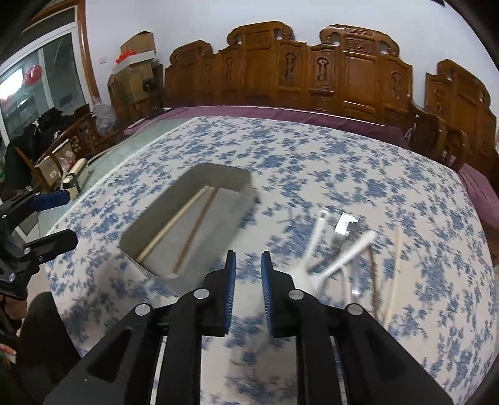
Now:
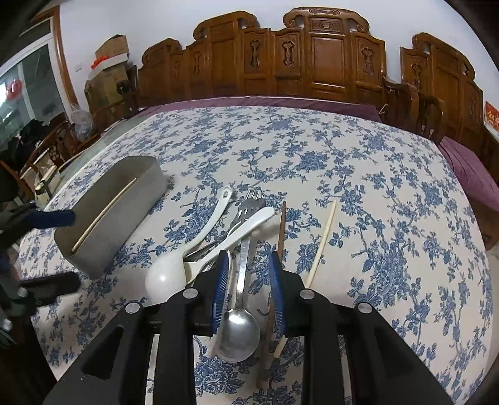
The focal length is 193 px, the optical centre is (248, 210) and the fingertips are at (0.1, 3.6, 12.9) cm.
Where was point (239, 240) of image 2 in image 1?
[352, 256]
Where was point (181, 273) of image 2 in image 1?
[309, 286]
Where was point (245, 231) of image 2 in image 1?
[355, 249]
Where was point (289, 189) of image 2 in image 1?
[366, 213]
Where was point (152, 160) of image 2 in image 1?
[241, 172]
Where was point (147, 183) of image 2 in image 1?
[247, 196]
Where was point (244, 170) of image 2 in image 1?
[325, 192]
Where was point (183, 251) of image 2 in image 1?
[304, 266]
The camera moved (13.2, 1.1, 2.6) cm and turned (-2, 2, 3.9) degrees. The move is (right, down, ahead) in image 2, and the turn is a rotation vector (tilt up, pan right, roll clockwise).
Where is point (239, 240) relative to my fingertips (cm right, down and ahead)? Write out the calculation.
In image 1: (352, 256)
Lens distortion: too large to triangulate
Depth by eye ≈ 18.6 cm
Right of the camera = (x - centre x) × depth / focal length = (239 - 248) × 18.6 / 193 = -0.9 cm
Down from the camera = (y - centre y) × depth / focal length = (240 - 210) × 18.6 / 193 = 2.9 cm
From the fingertips = (right, down, depth) - fingertips = (-0.9, 2.9, 18.6) - (0.1, 3.6, 12.9) = (-1.0, -0.7, 5.7) cm
Would the fingertips close on that exact spot? no
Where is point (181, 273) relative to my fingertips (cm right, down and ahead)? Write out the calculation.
In image 1: (309, 286)
Lens distortion: too large to triangulate
Depth by eye ≈ 17.0 cm
Right of the camera ≈ -6.4 cm
Down from the camera ≈ 6.1 cm
From the fingertips = (right, down, depth) - fingertips = (-6.4, 6.1, 17.0) - (0.1, 3.6, 12.9) = (-6.5, 2.5, 4.1) cm
Would the fingertips close on that exact spot? no
